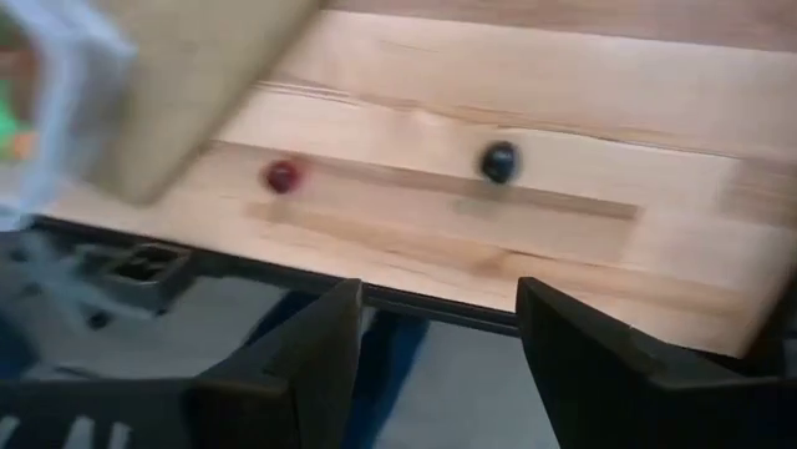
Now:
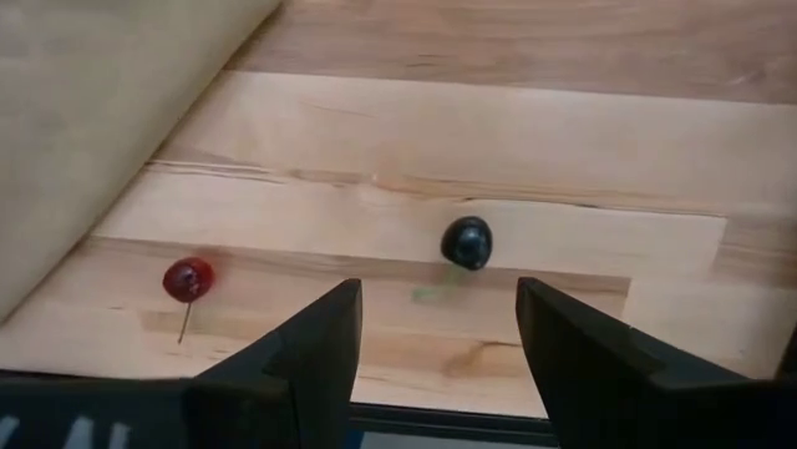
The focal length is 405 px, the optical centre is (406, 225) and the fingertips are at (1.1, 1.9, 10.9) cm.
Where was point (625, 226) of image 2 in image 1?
[641, 160]
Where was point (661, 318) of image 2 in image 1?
[667, 246]
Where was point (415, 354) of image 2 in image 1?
[449, 255]
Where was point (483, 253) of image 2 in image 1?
[511, 174]
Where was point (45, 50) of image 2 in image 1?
out of view
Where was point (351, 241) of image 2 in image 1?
[405, 156]
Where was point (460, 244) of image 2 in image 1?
[493, 165]
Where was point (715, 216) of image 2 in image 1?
[728, 157]
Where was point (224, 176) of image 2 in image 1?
[312, 97]
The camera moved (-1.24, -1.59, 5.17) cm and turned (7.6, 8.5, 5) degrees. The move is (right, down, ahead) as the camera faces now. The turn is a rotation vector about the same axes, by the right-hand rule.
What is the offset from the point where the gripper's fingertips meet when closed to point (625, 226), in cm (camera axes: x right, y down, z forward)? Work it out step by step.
In image 1: (641, 160)
Lens distortion: small
With the camera's turn undone = (641, 160) rotated by (-7.6, -8.5, -5) degrees = (560, 201)
Shift in x = 560 - 625 = -65 px
Pixels from centre = 560 - 406 = 154 px
Depth = (focal length * move right - pixels from centre * move ahead) / shift = (405 * (-1.24) - 154 * 5.17) / (-65) = (-502.2 - 796.18) / (-65) = -1298.38 / (-65) = 20.0 cm
Right of the camera = (x - centre x) * depth / focal length = (625 - 406) * 20.0 / 405 = 10.8 cm
Down from the camera = (y - centre y) * depth / focal length = (226 - 225) * 20.0 / 405 = 0.0 cm
Offset = (right, down, depth) - fingertips = (10.8, 0.0, 20.0) - (1.1, 1.9, 10.9) = (9.7, -1.9, 9.1) cm
Between the fingers? no
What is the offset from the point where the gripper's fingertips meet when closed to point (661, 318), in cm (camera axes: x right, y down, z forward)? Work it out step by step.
In image 1: (667, 246)
Lens distortion: small
With the camera's turn undone = (667, 246) rotated by (-7.6, -8.5, -5) degrees = (594, 278)
Shift in x = 594 - 661 = -67 px
Pixels from centre = 594 - 406 = 188 px
Depth = (focal length * move right - pixels from centre * move ahead) / shift = (405 * (-1.24) - 188 * 5.17) / (-67) = (-502.2 - 971.96) / (-67) = -1474.16 / (-67) = 22.0 cm
Right of the camera = (x - centre x) * depth / focal length = (661 - 406) * 22.0 / 405 = 13.9 cm
Down from the camera = (y - centre y) * depth / focal length = (318 - 225) * 22.0 / 405 = 5.1 cm
Offset = (right, down, depth) - fingertips = (13.9, 5.1, 22.0) - (1.1, 1.9, 10.9) = (12.8, 3.2, 11.1) cm
Between the fingers? no
